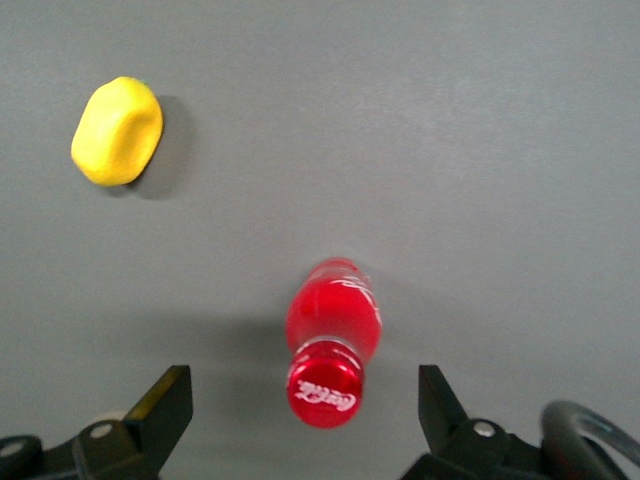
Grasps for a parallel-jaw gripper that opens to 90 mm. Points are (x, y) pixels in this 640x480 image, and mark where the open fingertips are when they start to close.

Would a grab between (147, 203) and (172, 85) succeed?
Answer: No

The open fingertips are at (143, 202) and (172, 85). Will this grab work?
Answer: No

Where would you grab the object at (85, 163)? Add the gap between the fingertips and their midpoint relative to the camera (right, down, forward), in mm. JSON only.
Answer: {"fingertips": [[106, 191], [147, 79]], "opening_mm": 90, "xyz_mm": [-150, -79, 289]}

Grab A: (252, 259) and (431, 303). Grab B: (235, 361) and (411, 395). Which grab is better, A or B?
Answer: B

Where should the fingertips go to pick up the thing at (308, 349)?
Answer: [[268, 348], [388, 357]]

